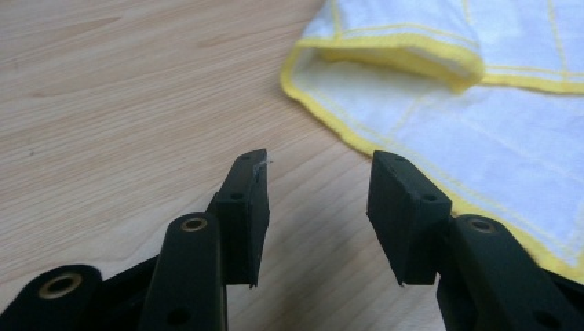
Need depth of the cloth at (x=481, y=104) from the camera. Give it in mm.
159 mm
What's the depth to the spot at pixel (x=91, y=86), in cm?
16.4 cm
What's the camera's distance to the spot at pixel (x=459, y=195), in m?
0.130 m
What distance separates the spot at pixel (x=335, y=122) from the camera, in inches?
5.9 in
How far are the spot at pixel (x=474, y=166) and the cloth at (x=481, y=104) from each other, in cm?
4.3 cm
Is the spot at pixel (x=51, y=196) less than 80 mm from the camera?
no
